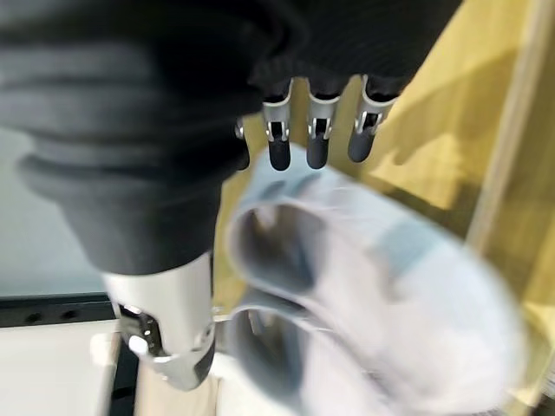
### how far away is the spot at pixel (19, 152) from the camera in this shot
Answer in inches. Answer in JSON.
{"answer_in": 8.1}

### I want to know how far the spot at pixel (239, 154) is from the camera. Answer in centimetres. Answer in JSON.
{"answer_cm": 6.0}

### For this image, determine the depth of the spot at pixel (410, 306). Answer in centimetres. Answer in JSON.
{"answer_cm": 15.7}

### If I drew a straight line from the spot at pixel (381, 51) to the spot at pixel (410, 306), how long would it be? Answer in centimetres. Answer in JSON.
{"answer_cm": 14.0}

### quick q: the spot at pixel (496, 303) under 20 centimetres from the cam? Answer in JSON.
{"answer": true}

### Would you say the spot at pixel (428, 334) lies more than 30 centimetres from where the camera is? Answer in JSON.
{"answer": false}

